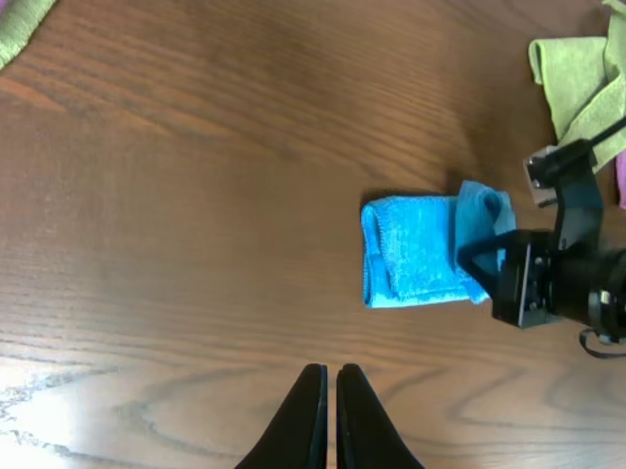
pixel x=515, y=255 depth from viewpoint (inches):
11
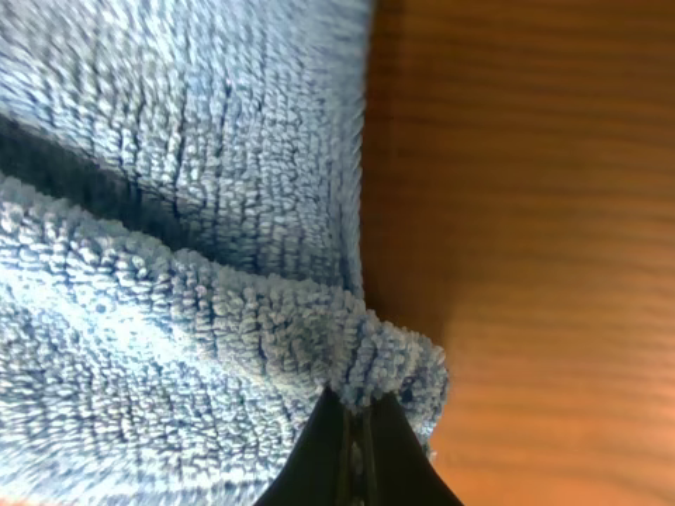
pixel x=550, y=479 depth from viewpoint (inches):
5
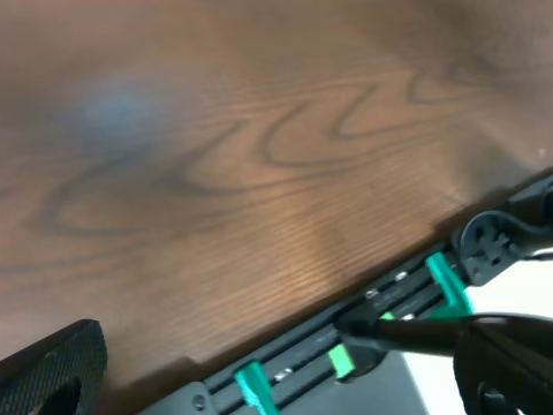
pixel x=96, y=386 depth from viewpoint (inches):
4
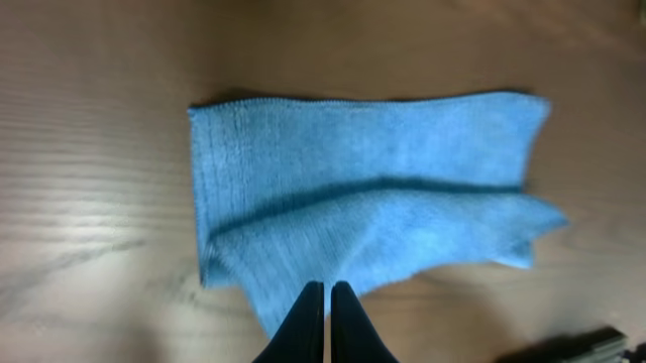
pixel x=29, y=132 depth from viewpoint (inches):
7
